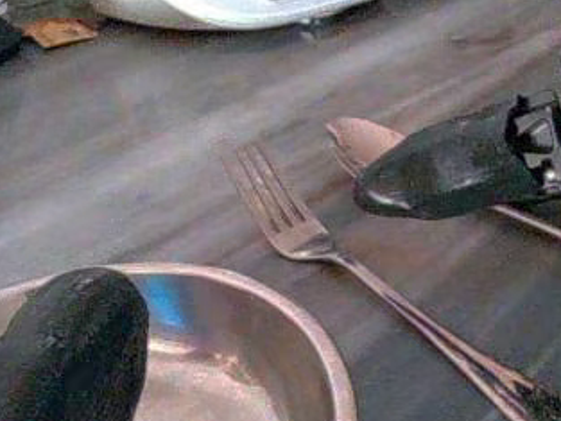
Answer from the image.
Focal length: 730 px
What is the depth value of point (42, 296)? Roughly is fine. Don't use digits.
nine centimetres

Please tell me the depth of point (481, 67) as seen from the camera. Roughly is fine. Don't use digits.
forty-two centimetres

Quick one: depth of point (463, 310)? Roughly is fine. Don't use digits.
twenty-three centimetres

Depth reading at point (432, 255)? Roughly is fine. Don't use digits.
twenty-six centimetres

Taking 90 centimetres as the threshold, is point (431, 61) beyond it from the camera? Write 1 for yes and 0 for no.
0

what depth is point (502, 221) at
Roughly is fine. Don't use digits.
twenty-eight centimetres

Work out how far point (411, 65) is from the camera's viewpoint. Roughly is fine. Don't use digits.
forty-five centimetres

